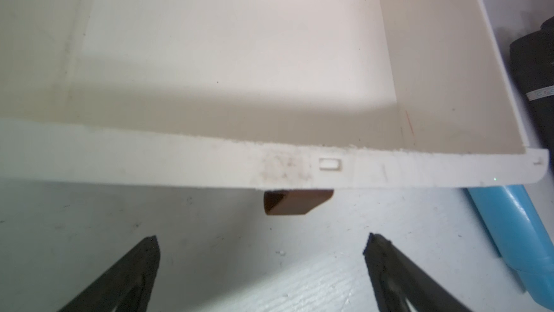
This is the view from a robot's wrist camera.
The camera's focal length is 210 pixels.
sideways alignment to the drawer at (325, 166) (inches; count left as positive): -0.8
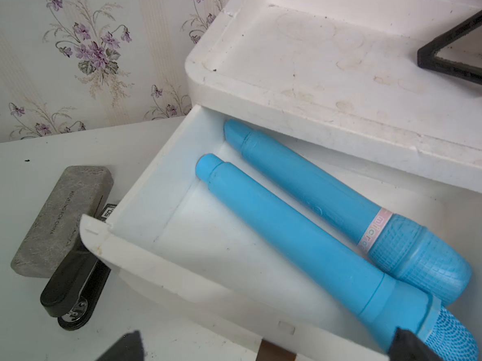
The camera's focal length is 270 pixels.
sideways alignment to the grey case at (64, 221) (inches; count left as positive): 10.8
